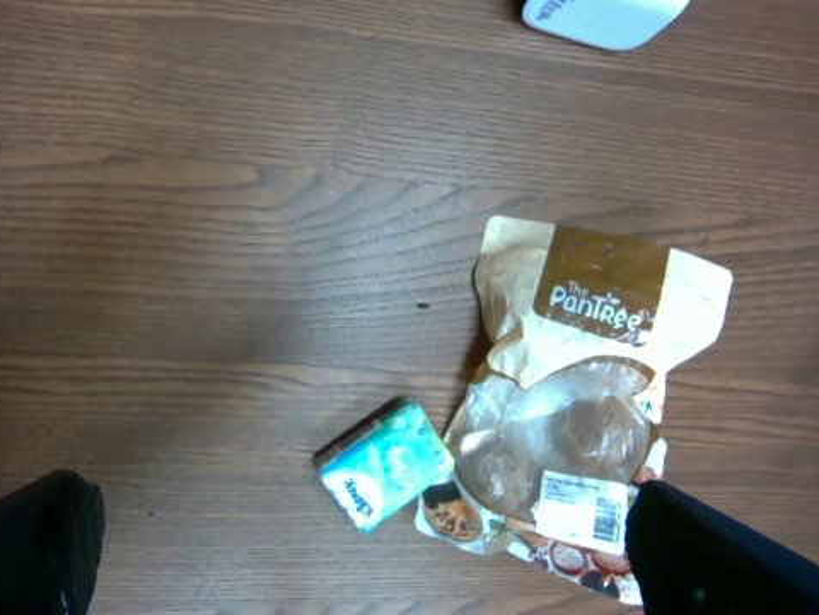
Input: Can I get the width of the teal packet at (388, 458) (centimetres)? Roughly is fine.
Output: 7 cm
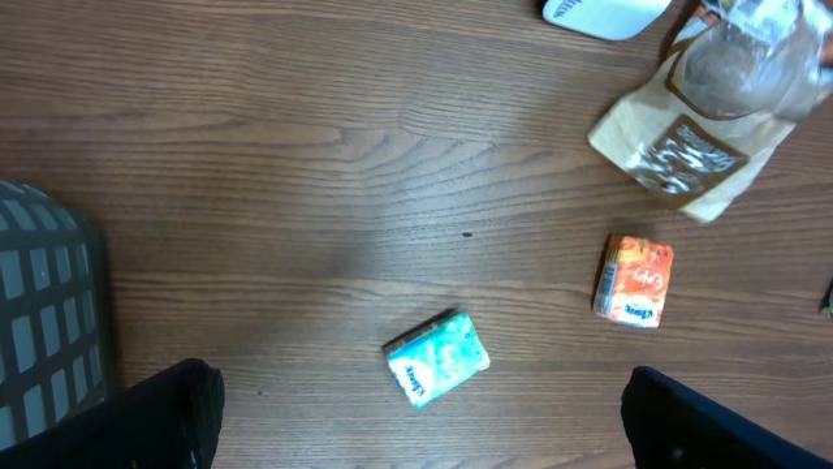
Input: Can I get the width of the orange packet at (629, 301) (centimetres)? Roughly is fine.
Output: 6 cm
